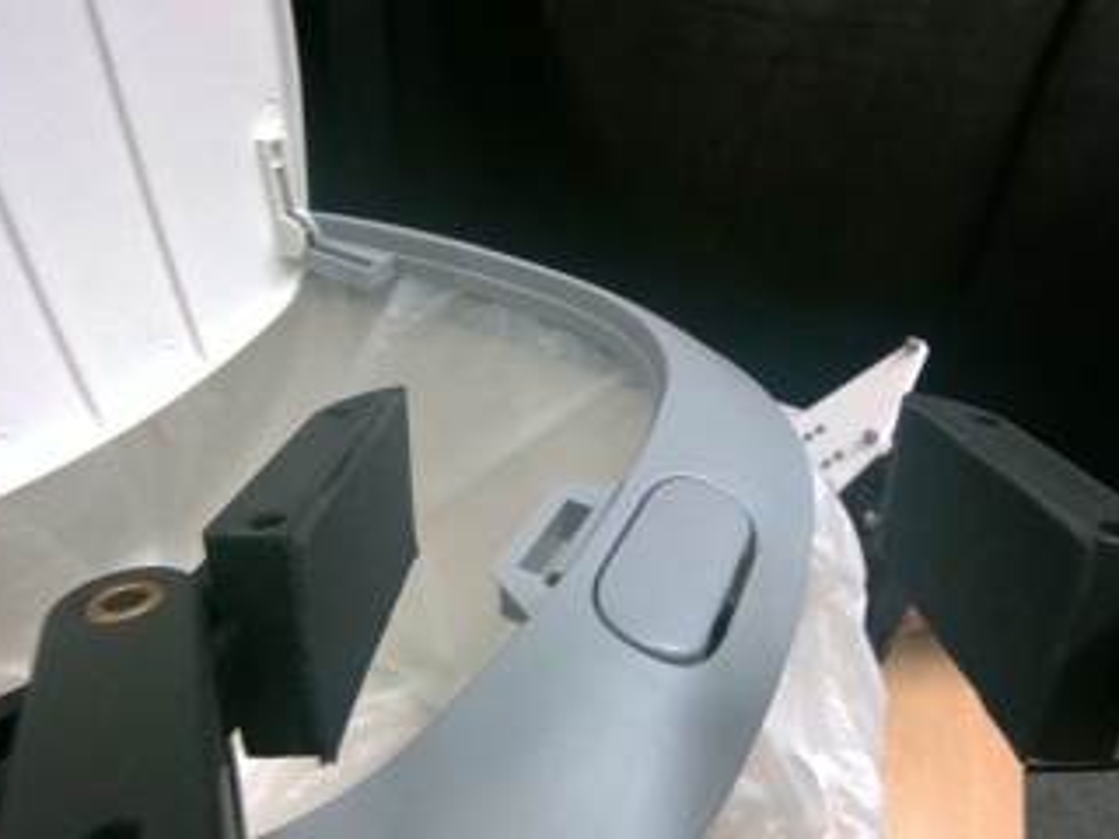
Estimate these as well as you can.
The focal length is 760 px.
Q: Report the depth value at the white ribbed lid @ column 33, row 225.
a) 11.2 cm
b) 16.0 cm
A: b
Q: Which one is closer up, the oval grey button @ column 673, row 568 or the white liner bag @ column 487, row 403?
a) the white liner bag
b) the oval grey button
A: b
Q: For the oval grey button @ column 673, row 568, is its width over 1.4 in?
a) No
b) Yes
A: a
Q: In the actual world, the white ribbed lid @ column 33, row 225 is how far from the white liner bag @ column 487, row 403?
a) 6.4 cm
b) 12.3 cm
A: b
